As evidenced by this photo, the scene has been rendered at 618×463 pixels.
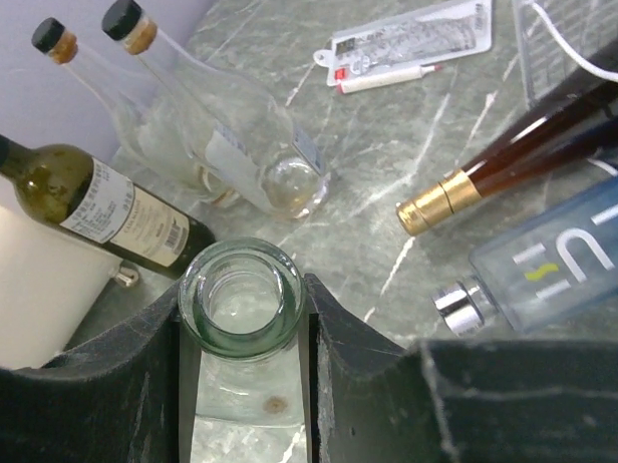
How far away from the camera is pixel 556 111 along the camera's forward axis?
0.323 metres

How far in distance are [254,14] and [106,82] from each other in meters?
0.346

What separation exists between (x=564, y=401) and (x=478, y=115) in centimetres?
42.1

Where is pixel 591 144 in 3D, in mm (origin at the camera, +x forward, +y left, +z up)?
(318, -195, 60)

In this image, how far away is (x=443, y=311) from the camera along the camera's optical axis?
0.301m

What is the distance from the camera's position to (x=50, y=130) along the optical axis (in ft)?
2.005

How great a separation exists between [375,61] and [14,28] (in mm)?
470

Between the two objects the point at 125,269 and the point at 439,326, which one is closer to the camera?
the point at 439,326

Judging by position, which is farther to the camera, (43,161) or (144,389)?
(43,161)

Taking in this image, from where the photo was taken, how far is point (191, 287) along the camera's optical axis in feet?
0.351

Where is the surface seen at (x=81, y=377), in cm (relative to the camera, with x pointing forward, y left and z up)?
(5.1, 2.8, -1.8)

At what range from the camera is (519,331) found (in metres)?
0.277

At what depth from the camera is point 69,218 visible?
1.140 ft

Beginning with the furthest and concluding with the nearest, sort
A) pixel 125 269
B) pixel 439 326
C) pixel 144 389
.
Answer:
pixel 125 269, pixel 439 326, pixel 144 389

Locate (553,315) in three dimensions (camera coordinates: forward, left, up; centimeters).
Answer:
(27.0, -14.4, -5.0)

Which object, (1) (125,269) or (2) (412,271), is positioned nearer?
(2) (412,271)

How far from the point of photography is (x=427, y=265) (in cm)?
38.2

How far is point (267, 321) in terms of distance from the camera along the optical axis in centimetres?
10.5

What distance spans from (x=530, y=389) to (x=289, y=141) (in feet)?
1.194

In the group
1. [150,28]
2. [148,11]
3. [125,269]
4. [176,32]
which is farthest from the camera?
[176,32]

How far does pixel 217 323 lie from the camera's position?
0.338ft

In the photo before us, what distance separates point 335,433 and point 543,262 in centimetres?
24.6

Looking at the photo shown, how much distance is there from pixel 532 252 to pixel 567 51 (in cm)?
12.6
